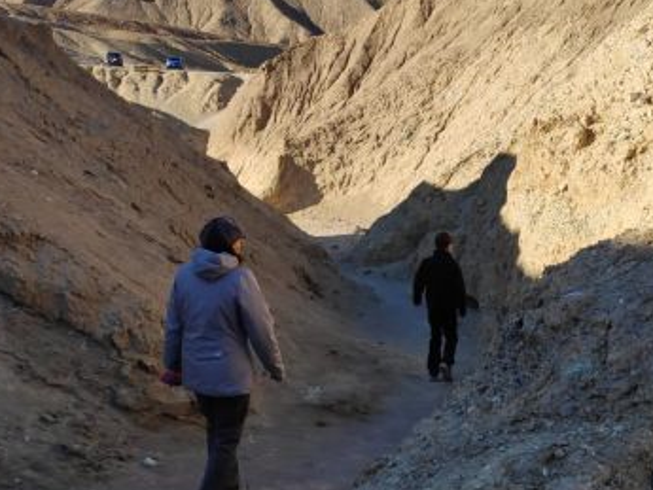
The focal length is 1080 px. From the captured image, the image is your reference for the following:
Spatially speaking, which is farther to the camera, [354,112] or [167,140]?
[354,112]

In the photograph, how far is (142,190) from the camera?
37.0 ft

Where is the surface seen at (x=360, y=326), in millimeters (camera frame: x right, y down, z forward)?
(394, 941, 12437)

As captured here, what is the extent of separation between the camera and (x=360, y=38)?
95.7 feet

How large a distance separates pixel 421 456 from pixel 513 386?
0.45 m

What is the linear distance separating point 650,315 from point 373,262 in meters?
13.4

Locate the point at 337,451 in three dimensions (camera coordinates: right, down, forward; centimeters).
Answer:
(8, 138, 720)

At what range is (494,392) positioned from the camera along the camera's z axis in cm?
417

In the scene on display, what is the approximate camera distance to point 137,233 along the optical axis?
9664mm

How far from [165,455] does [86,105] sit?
20.3ft

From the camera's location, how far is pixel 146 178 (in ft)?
38.1

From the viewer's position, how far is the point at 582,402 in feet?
12.0

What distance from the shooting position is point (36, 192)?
28.1ft

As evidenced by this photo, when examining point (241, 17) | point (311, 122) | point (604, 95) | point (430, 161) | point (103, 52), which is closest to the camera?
point (604, 95)

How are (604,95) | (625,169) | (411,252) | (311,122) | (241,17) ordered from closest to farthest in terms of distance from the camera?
(625,169) → (604,95) → (411,252) → (311,122) → (241,17)

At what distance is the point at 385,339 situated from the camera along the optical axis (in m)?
12.1

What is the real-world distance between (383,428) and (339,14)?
6519 centimetres

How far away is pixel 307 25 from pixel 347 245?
5262cm

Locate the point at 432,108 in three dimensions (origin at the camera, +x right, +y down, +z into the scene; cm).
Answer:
(246, -316, 2506)

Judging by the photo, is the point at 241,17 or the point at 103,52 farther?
the point at 241,17

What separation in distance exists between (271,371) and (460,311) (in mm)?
4189

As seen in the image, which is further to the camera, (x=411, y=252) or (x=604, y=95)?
(x=411, y=252)

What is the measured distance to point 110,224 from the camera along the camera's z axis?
9.34 meters
